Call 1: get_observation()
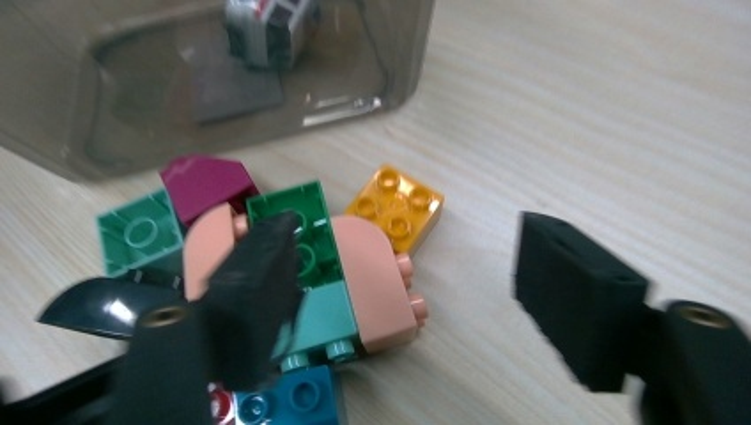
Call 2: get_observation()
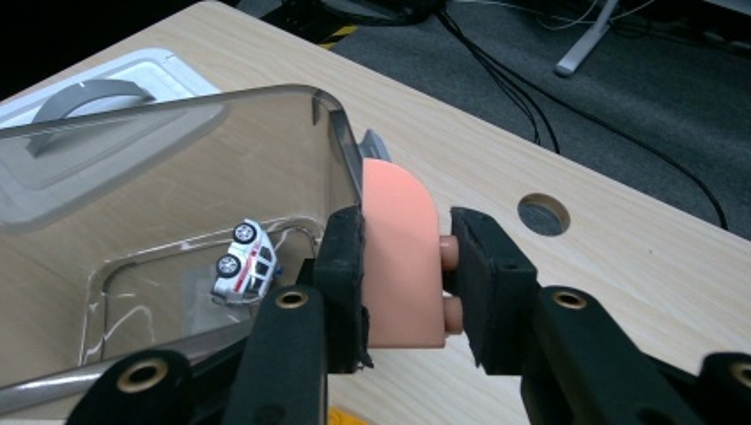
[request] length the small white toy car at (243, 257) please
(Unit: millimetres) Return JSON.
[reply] {"estimate_mm": 56}
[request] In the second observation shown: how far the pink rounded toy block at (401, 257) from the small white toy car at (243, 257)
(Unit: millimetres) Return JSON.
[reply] {"estimate_mm": 211}
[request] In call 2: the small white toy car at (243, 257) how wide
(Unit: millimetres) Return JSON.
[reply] {"estimate_mm": 35}
